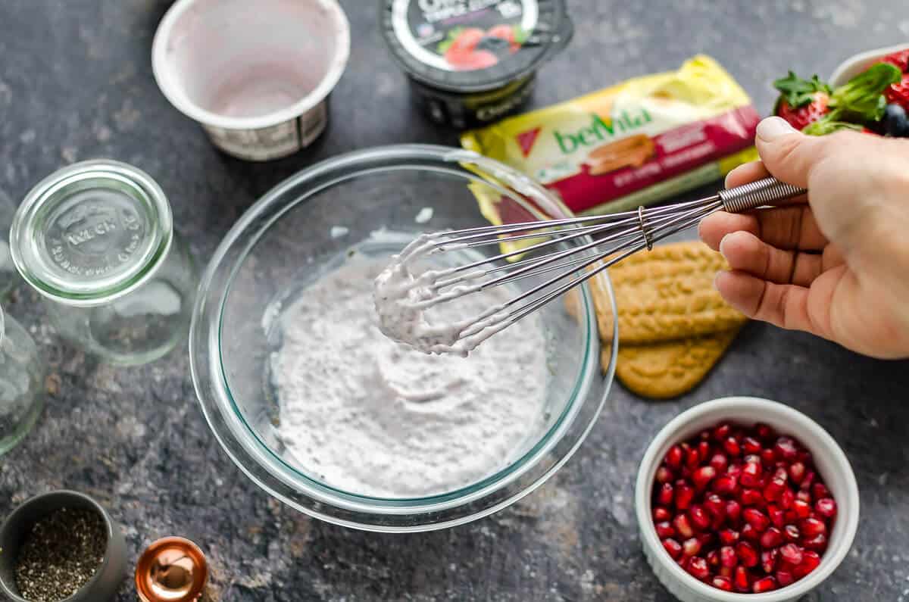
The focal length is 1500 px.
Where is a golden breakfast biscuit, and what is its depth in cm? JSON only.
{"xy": [667, 295], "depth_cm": 76.1}
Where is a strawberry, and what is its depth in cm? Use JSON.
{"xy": [801, 100], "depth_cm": 73.1}
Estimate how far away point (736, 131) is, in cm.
78.0
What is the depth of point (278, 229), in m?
0.762
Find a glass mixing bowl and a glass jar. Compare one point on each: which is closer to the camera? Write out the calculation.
Glass mixing bowl: at (324, 243), depth ≈ 78.0 cm
Glass jar: at (106, 260), depth ≈ 70.9 cm
Depths: 70.9 < 78.0
Answer: glass jar
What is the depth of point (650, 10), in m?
0.839
